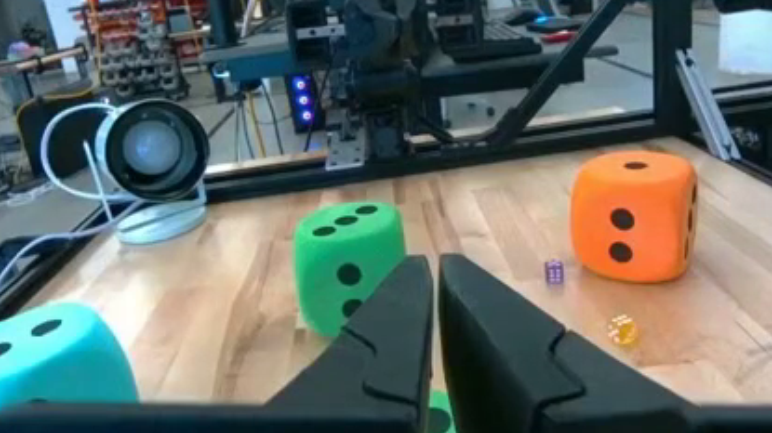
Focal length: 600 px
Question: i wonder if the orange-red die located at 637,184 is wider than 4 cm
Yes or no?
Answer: yes

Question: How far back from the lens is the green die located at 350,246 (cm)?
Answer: 41.2

